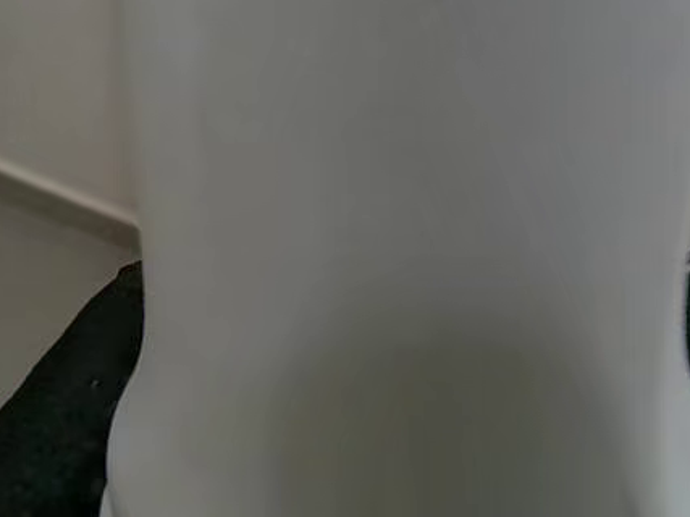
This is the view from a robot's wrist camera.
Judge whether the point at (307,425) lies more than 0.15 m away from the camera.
no
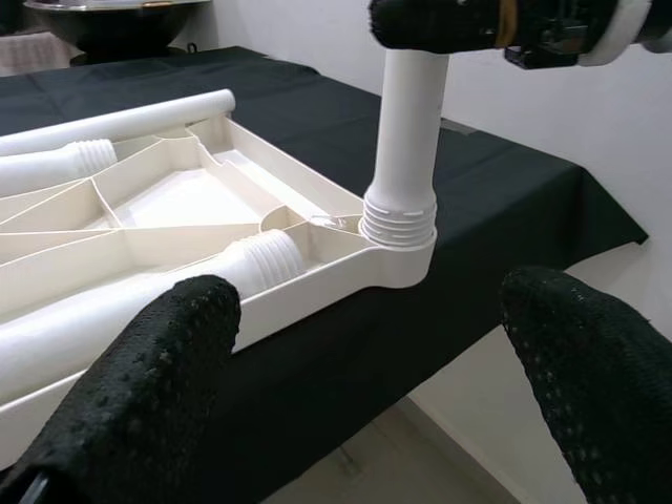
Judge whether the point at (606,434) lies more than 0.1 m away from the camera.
no
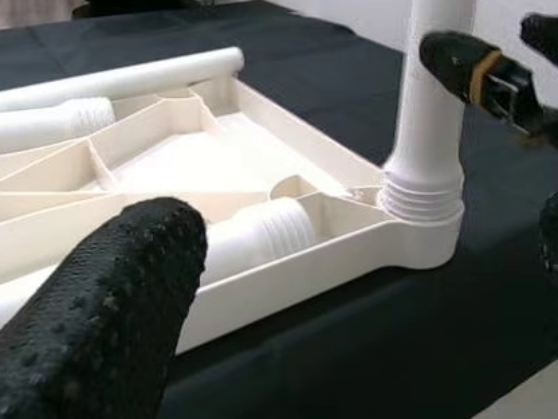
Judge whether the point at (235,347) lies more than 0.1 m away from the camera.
yes
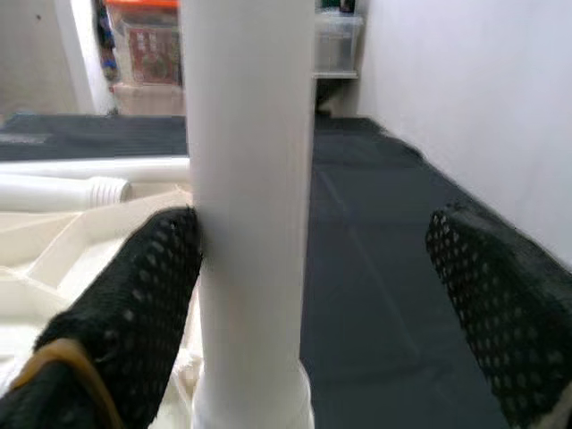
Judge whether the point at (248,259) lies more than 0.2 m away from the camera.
no
